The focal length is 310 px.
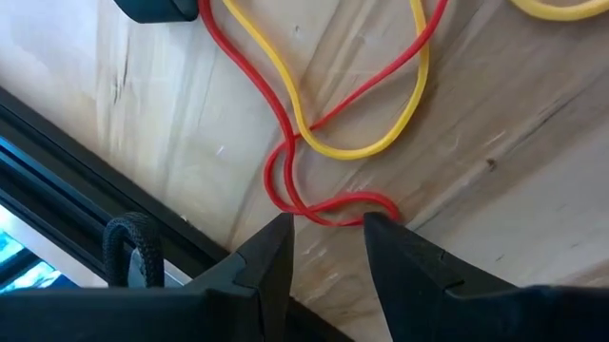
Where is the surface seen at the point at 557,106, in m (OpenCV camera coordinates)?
(0.059, -0.016, 0.072)

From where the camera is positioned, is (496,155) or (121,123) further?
(121,123)

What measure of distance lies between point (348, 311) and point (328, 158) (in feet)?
0.260

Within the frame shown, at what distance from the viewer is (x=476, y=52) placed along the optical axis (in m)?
0.073

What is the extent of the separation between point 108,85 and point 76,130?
0.042 meters

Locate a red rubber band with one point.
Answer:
(327, 204)

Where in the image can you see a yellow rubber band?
(361,153)

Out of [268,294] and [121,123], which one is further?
[121,123]

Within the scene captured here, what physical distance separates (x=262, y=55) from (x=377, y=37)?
0.114ft

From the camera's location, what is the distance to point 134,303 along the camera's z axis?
35 millimetres

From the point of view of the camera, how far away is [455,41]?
0.073 m

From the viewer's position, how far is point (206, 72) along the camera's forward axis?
0.104m

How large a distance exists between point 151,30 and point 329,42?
0.063 meters

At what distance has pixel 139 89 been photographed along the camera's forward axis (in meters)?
0.120

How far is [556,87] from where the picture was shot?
70 mm

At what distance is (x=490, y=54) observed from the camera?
72mm

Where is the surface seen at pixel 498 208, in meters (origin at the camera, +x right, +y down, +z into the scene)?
(0.057, 0.010, 0.090)

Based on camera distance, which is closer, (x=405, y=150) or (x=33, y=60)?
(x=405, y=150)

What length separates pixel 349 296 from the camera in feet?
0.445
